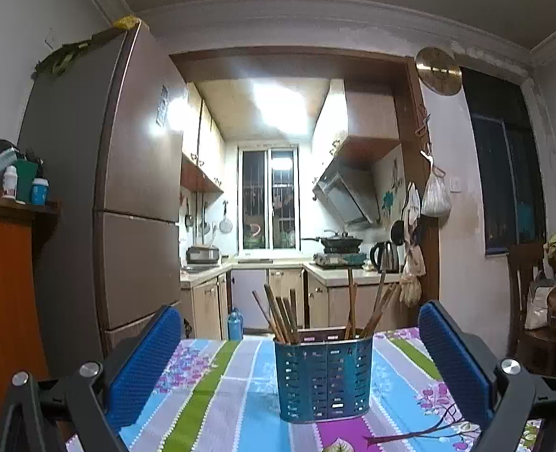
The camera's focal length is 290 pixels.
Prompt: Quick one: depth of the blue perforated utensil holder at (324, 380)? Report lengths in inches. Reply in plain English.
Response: Seen from the camera, the blue perforated utensil holder at (324, 380) lies at a depth of 14.9 inches.

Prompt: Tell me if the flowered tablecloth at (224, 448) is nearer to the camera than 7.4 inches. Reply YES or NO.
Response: NO

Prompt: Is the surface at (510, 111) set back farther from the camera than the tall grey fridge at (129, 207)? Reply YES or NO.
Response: YES

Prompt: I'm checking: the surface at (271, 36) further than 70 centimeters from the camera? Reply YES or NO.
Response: YES

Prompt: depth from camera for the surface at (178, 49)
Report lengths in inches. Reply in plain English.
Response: The surface at (178, 49) sits 57.2 inches from the camera.

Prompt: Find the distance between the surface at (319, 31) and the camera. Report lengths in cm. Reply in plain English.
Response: In this image, the depth of the surface at (319, 31) is roughly 146.2 centimeters.

